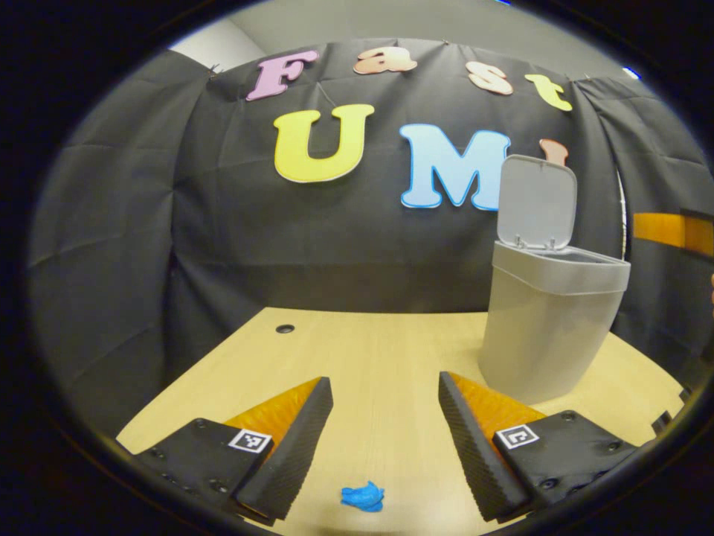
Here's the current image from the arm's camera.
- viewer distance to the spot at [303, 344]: 454 millimetres
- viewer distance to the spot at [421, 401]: 279 millimetres
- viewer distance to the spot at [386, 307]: 598 millimetres
